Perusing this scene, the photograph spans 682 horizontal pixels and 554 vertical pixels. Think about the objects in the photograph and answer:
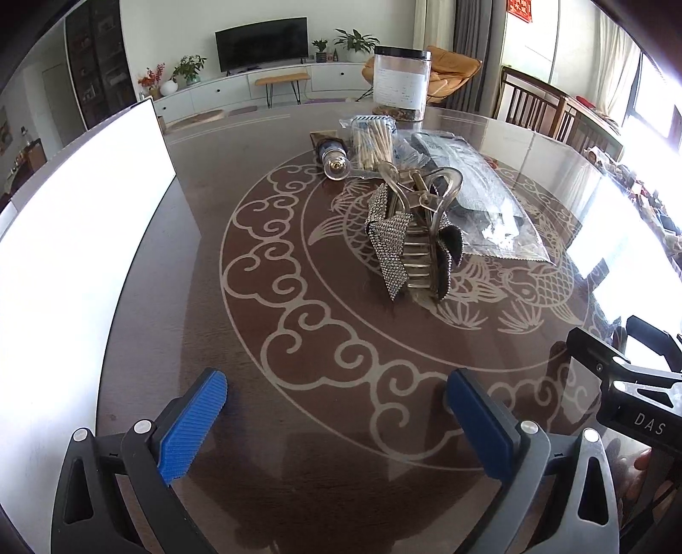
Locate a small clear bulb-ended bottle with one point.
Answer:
(334, 160)

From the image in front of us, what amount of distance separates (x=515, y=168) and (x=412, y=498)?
36.7 cm

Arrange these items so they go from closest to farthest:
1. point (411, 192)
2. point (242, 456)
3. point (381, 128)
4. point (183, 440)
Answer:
point (183, 440) < point (242, 456) < point (411, 192) < point (381, 128)

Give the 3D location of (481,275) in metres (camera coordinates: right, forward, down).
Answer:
(0.095, 0.150, -0.013)

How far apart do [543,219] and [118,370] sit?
368mm

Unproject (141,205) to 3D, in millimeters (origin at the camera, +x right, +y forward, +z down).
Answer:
(-167, 173, -78)

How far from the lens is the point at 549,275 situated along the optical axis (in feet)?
0.50

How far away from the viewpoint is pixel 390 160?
0.21 metres

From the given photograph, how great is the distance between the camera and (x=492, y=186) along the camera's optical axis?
7.68 inches

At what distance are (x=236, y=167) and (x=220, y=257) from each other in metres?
0.13

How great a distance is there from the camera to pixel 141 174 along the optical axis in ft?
0.55

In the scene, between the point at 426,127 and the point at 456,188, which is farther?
the point at 426,127

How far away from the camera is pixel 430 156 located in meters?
0.22

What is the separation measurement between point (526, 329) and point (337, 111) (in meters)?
0.39

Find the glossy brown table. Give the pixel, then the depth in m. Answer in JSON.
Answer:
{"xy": [298, 426], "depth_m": 0.104}

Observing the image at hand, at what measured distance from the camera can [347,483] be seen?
0.09 m

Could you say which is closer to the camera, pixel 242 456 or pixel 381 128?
pixel 242 456

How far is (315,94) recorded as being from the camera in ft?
6.67

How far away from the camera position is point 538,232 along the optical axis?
179mm
